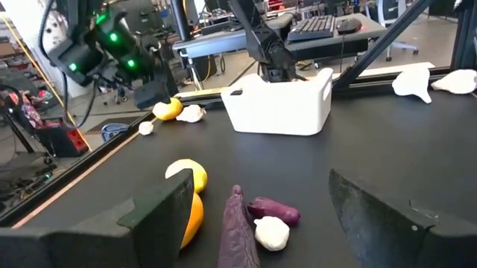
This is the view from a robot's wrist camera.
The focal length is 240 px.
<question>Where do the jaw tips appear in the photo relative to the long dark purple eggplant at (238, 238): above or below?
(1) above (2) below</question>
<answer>1</answer>
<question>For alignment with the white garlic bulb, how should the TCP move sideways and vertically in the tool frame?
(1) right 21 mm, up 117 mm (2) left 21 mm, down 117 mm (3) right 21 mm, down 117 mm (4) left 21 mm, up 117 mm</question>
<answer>3</answer>
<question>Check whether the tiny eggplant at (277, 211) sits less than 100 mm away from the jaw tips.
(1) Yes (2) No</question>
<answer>2</answer>
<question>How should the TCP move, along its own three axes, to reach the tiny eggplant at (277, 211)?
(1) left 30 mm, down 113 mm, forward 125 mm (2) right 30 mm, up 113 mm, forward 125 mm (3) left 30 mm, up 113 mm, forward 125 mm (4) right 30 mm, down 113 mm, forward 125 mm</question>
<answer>4</answer>
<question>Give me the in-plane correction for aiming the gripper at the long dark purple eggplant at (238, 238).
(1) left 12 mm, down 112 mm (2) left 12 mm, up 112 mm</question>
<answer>1</answer>
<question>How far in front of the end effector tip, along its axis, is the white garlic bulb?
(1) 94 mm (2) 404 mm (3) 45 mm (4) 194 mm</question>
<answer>1</answer>
